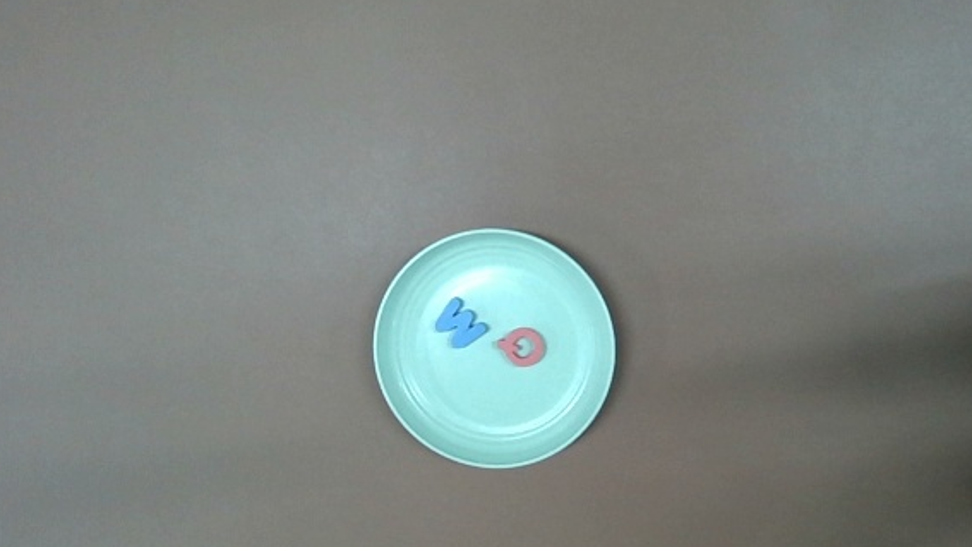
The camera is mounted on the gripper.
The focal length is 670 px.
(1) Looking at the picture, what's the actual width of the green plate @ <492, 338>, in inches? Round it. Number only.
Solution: 8
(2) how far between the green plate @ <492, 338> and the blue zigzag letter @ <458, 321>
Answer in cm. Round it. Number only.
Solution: 3
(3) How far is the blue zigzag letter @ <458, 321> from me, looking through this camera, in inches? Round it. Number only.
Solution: 22
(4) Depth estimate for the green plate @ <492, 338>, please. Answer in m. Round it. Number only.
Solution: 0.57
